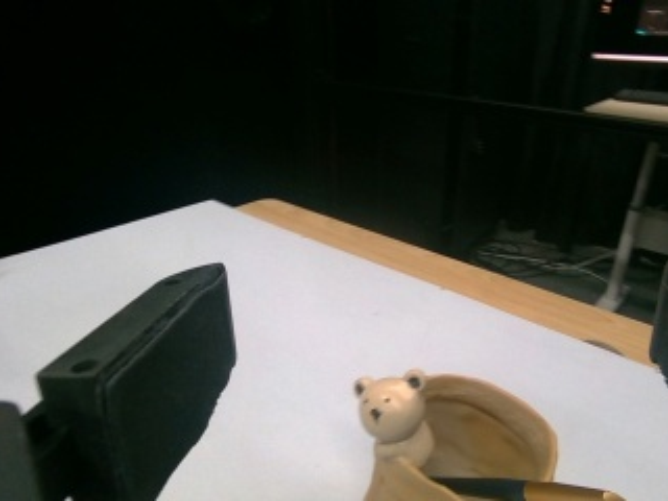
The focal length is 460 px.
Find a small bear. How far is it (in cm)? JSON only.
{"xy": [391, 399], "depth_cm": 18.2}
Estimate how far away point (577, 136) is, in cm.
185.2
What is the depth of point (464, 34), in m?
1.402
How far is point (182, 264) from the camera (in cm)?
48.6
